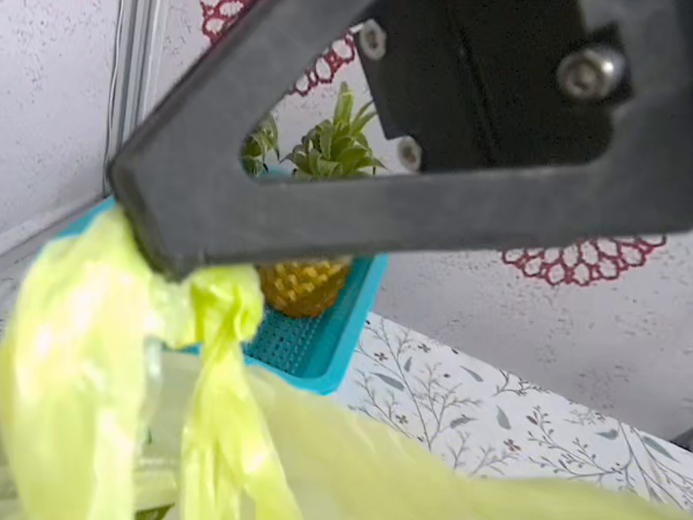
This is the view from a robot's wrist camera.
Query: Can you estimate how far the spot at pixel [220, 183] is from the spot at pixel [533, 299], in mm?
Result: 715 millimeters.
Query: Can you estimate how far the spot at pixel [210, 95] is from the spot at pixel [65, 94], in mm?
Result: 661 millimeters.
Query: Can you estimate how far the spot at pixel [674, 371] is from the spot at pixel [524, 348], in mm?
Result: 140 millimeters.
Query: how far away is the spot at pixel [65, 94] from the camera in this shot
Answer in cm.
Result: 64.2 centimeters.
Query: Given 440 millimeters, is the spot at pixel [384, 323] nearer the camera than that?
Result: No.
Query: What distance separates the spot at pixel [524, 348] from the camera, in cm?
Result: 78.7 centimeters.
